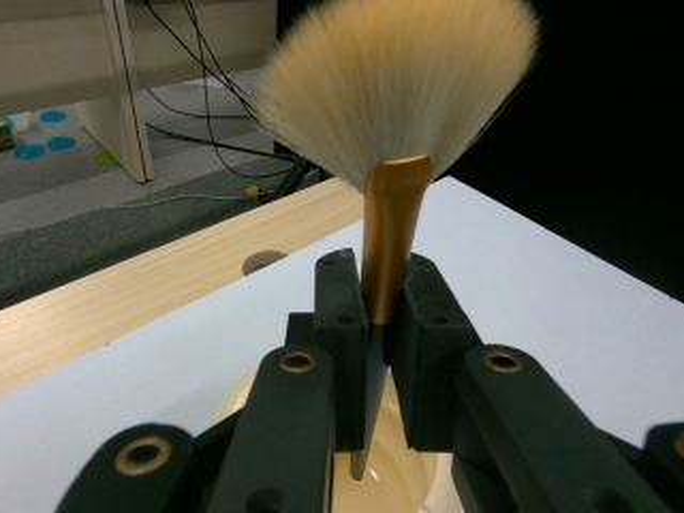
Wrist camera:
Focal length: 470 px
Operator: I want to know how far the spot at pixel x=184, y=201 is from the spot at pixel x=644, y=355. I need it in inches. Round it.
Robot: 59 in
Operator: Would you say the spot at pixel x=355, y=167 or the spot at pixel x=184, y=201 is farther from the camera?
Robot: the spot at pixel x=184, y=201
Operator: Do you think the spot at pixel x=263, y=249 or the spot at pixel x=88, y=142 is closer to the camera?
Robot: the spot at pixel x=263, y=249
Operator: How far is the spot at pixel x=385, y=63 from me, looking through this camera in inches? Round it.
Robot: 3 in
Operator: How far are the spot at pixel x=355, y=167 and the spot at pixel x=439, y=234 from each other in inches? Round it.
Robot: 15 in
Operator: From this vantage point, how far off is the spot at pixel x=644, y=355 in inches? Round it.
Robot: 14 in
